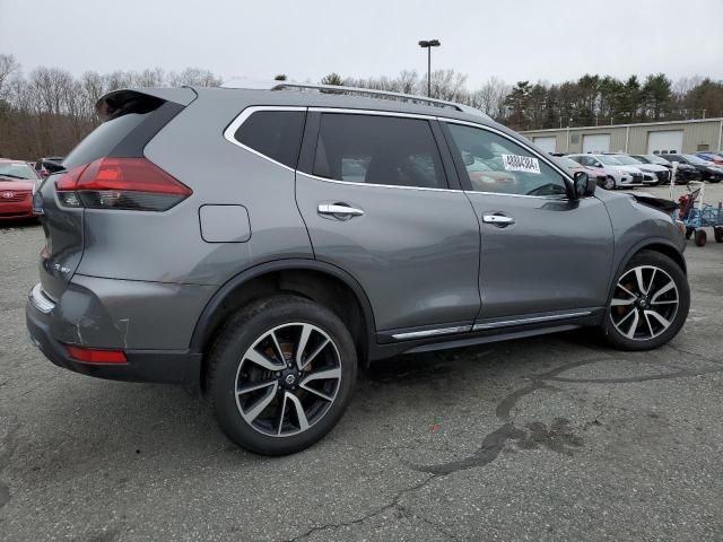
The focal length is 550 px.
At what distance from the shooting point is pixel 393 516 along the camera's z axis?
90.7 inches

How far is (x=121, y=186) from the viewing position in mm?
2377

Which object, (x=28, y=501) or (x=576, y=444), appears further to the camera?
(x=576, y=444)

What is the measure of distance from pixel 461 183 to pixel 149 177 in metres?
1.75

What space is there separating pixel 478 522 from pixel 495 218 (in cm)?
172

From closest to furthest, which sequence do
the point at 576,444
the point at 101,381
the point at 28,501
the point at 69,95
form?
the point at 28,501 → the point at 576,444 → the point at 101,381 → the point at 69,95

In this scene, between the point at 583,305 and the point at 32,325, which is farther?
the point at 583,305

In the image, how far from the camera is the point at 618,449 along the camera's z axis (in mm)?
2789

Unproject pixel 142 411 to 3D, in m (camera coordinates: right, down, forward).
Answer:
(-1.31, 0.84, 3.28)

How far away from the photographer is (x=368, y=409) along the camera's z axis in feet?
10.8

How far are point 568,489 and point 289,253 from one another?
167 cm

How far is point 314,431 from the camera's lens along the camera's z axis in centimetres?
282

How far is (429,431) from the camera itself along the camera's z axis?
9.87 feet

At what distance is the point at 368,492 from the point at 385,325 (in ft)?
2.88

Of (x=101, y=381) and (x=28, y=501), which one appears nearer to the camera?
(x=28, y=501)

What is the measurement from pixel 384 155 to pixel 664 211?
269 centimetres

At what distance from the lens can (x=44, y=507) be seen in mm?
2365

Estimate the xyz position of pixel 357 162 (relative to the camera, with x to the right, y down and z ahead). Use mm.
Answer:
(-21, -586, 2947)

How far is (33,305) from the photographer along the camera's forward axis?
2729mm

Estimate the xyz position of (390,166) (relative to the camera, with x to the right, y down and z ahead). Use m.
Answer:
(0.16, -0.58, 3.06)

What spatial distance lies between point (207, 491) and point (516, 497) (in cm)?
138

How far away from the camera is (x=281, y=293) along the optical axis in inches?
111

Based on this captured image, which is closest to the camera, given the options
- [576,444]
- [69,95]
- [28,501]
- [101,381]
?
[28,501]
